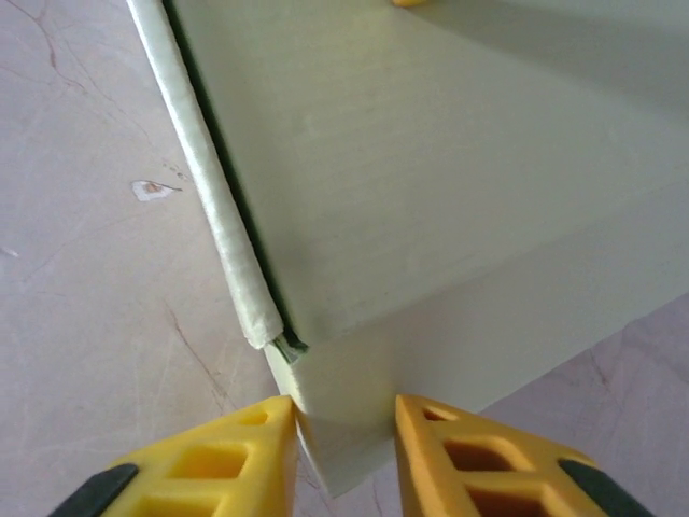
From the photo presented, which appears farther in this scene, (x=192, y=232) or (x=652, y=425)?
(x=652, y=425)

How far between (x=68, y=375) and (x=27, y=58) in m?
0.077

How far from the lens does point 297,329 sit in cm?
7.6

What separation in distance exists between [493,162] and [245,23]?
2.29 inches

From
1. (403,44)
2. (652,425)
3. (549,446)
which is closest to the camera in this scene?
(549,446)

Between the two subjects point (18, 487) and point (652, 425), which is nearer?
point (18, 487)

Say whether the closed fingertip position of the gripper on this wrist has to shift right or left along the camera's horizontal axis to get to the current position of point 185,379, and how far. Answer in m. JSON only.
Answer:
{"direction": "left", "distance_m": 0.041}

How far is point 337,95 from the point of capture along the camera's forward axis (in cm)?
8.4

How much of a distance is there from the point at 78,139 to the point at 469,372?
113 millimetres

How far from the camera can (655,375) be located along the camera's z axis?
0.157 meters

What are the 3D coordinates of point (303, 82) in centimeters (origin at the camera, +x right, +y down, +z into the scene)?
(-0.7, -3.5, 8.2)

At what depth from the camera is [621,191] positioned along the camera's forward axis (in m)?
0.102

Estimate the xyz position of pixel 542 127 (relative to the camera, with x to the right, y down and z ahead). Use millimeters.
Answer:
(47, -31, 97)

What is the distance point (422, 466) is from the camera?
0.064 meters

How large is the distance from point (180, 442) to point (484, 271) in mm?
67

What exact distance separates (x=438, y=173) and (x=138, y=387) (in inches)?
3.47

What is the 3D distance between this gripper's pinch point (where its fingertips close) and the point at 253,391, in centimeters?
3.2

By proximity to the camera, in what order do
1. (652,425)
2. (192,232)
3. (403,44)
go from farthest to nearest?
(652,425) → (192,232) → (403,44)

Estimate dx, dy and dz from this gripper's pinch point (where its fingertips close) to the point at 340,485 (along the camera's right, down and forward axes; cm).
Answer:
(-0.1, 1.9, 0.9)

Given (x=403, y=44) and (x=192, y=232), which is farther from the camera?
(x=192, y=232)

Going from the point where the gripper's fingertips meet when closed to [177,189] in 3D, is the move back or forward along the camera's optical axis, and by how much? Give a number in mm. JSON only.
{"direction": "forward", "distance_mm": 18}

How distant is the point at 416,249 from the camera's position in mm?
86

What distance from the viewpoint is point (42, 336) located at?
99 mm

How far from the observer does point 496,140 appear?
0.093 meters

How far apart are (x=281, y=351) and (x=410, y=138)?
0.164 ft

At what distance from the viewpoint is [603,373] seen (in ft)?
0.490

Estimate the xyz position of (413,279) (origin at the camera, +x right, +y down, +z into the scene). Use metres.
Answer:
(0.015, 0.004, 0.085)
